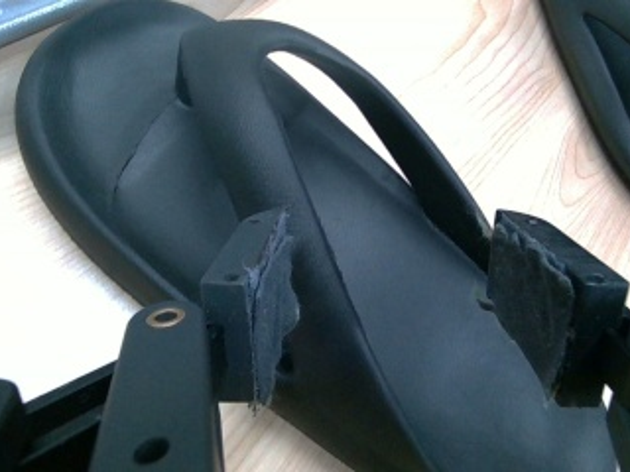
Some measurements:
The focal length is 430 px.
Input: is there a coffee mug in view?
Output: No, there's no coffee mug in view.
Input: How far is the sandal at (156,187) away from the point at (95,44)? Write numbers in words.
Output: sixty-nine millimetres
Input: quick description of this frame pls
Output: A robot gripper's open jaws are over a black thong-style sandal on a light wood-grain surface, with part of another dark item at the right edge.
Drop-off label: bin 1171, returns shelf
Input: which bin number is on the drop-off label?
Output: Bin 1171
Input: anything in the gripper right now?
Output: It doesn't look like it's gripping anything; the jaws are open over a dark flip-flop.
